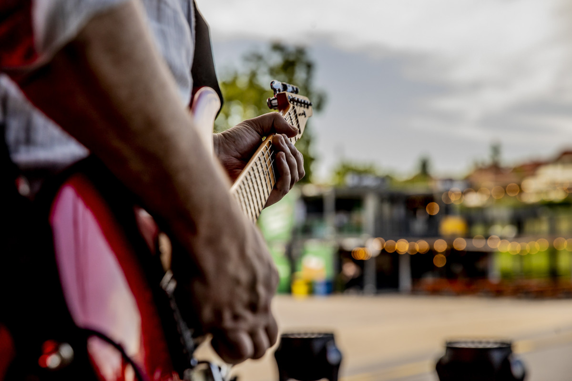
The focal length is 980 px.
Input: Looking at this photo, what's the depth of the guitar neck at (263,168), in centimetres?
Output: 125.9 centimetres
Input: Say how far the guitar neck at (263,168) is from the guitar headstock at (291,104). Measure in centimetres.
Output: 18.1 centimetres
